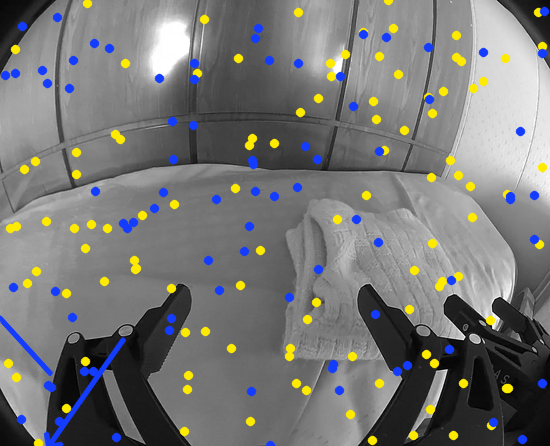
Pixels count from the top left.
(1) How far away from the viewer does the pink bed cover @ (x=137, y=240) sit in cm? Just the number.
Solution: 28
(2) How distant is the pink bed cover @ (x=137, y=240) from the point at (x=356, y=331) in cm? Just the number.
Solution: 32
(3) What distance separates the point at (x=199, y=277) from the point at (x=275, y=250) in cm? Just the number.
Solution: 12
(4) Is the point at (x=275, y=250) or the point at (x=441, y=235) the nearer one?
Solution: point at (x=275, y=250)
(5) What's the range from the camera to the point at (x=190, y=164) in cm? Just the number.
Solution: 48
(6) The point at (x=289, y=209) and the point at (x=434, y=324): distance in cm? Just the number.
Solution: 30
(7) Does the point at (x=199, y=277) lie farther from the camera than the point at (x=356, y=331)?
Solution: yes
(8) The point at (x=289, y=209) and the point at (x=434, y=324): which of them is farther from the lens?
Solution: point at (x=289, y=209)
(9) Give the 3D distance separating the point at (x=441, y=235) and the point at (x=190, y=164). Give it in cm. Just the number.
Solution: 63
